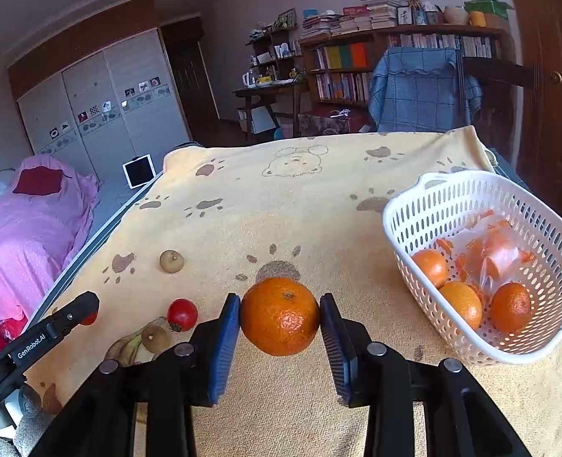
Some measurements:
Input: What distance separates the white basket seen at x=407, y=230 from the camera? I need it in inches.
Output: 7.9 in
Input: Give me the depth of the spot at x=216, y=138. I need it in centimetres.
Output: 372.8 cm
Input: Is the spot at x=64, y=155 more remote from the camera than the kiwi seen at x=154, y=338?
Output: yes
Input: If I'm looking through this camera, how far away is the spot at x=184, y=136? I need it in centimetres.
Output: 344.2 cm
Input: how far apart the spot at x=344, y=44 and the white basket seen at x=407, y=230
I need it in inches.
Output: 74.6 in
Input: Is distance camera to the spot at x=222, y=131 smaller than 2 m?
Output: no
